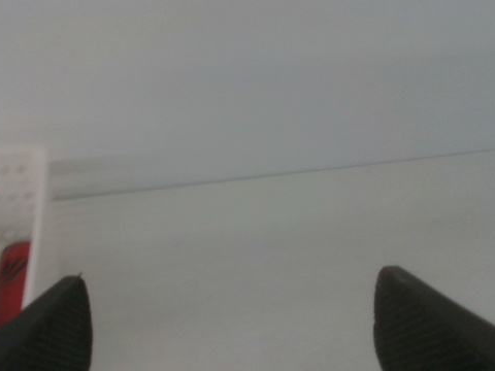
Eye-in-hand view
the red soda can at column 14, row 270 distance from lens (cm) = 46.5
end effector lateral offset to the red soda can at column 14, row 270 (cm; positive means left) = 20.4
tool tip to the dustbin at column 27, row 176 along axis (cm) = 34.1
